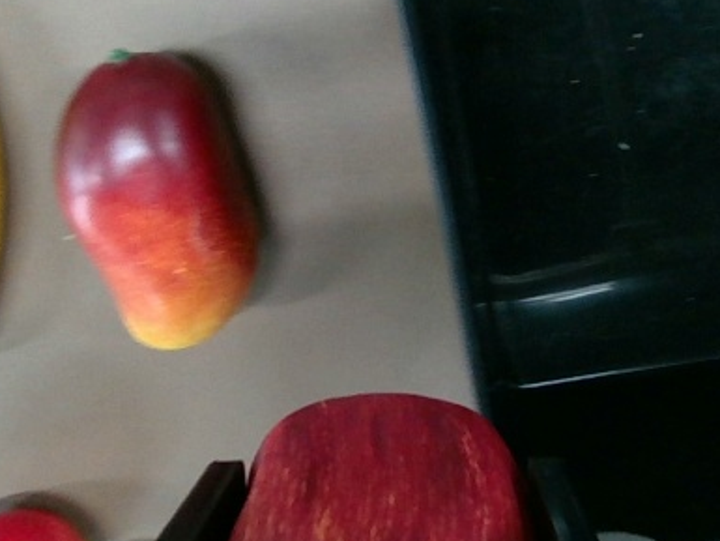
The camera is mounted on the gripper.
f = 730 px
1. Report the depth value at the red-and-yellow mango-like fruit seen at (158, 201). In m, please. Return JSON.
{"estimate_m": 0.268}
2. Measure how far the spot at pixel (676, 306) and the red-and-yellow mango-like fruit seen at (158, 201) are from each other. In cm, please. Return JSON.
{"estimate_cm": 23.1}
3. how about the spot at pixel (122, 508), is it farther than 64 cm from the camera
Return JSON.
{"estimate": false}
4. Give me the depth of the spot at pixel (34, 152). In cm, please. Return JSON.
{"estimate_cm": 31.7}
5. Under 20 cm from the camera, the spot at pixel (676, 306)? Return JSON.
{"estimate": false}
